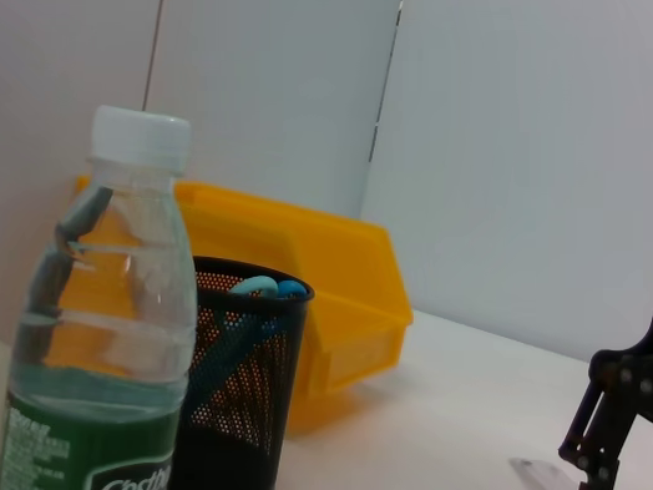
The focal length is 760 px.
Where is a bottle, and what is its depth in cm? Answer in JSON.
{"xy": [105, 341], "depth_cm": 24.0}
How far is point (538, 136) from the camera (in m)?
0.82
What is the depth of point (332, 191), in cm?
86.6
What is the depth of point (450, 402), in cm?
57.8
